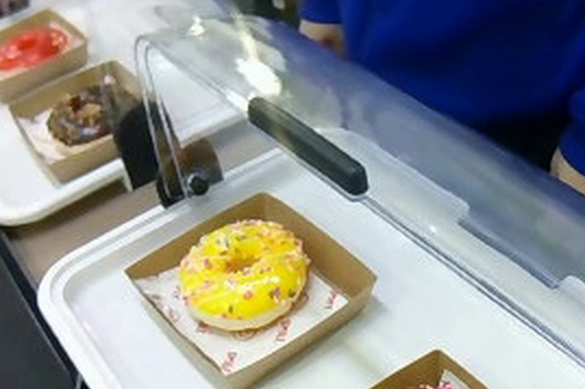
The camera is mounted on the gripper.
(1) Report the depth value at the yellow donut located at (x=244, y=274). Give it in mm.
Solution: around 549 mm
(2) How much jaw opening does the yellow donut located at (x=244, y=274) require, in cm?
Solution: around 9.1 cm
